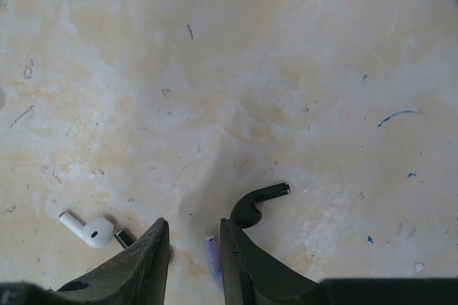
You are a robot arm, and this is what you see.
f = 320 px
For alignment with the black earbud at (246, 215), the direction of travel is right.
